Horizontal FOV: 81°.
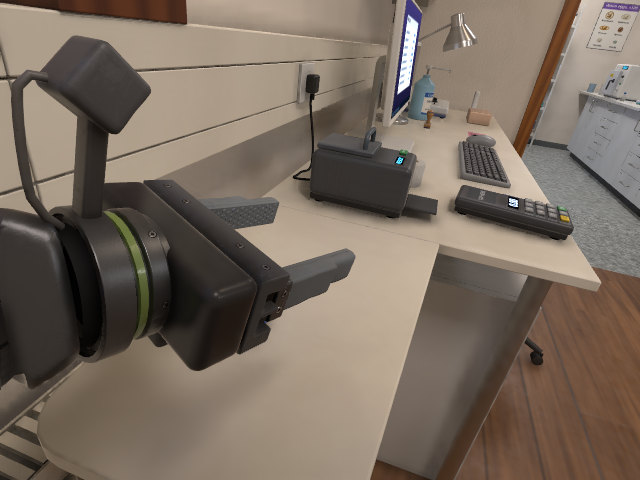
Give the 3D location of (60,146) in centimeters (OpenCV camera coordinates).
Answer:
(-23.0, -8.3, 33.1)

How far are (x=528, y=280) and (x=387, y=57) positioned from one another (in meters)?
0.685

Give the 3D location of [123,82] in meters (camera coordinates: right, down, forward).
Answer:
(-0.070, -0.056, 0.133)

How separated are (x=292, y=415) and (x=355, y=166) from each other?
49.6cm

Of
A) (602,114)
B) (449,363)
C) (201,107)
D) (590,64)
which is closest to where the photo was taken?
(201,107)

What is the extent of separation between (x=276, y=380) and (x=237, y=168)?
0.555m

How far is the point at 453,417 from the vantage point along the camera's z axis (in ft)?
3.402

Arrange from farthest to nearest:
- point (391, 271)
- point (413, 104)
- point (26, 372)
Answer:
point (413, 104) > point (391, 271) > point (26, 372)

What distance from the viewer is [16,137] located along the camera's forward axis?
126 mm

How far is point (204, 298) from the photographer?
0.155 metres

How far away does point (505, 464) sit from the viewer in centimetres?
124.9

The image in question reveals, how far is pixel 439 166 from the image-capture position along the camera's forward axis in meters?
1.147

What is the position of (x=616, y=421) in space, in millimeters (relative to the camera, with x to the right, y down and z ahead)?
(1155, 707, 1456)

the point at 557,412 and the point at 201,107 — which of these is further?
the point at 557,412

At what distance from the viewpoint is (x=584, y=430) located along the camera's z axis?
1.403 meters

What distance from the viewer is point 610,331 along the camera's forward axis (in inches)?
77.14

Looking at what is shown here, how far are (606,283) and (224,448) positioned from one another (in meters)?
2.840

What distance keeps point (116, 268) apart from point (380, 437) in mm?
287

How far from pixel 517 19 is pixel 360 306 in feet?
7.576

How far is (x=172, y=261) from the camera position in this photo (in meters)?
0.167

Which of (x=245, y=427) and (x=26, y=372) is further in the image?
(x=245, y=427)

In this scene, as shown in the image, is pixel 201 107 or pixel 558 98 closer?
pixel 201 107

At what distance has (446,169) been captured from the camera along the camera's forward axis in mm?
1127
